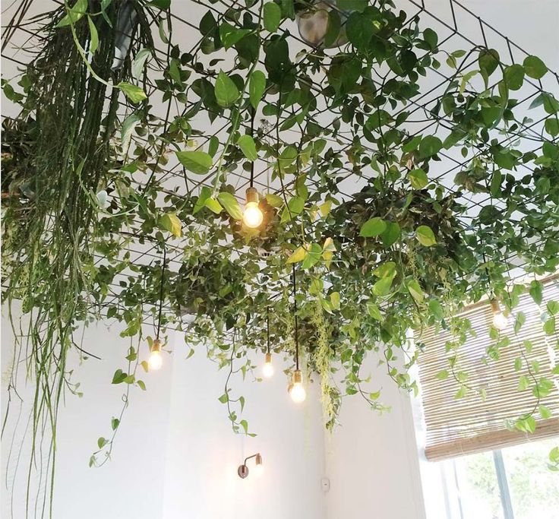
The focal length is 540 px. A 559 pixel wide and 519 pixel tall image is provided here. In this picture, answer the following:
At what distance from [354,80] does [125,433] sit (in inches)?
107

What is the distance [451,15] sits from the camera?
1.60 metres

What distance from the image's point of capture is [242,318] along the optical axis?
222 cm

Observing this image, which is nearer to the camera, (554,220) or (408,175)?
(408,175)

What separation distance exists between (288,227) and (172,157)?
0.53 m

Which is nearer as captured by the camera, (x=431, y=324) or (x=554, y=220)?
(x=554, y=220)

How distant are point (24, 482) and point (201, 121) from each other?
79.1 inches

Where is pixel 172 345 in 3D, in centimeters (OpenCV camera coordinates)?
(-69, 56, 353)

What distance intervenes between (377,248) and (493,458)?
2.25 meters

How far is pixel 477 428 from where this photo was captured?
318cm

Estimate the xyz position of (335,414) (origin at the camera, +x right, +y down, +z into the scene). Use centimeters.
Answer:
(24, 68, 238)

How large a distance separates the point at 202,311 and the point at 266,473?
2.19 metres

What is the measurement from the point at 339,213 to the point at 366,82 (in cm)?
56

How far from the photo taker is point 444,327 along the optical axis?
2.17m

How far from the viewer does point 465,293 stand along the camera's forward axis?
6.88 ft

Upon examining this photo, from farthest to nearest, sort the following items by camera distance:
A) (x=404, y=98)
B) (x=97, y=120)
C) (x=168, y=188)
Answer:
(x=168, y=188) → (x=404, y=98) → (x=97, y=120)

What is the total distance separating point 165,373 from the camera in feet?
11.0

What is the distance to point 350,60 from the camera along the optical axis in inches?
35.8

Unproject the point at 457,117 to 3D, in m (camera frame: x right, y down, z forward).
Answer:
(0.40, -0.32, 1.22)

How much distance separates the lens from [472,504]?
328 cm

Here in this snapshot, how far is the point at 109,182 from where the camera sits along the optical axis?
1.43 metres

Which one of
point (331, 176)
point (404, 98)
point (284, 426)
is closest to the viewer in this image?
point (404, 98)

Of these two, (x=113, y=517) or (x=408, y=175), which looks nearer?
(x=408, y=175)
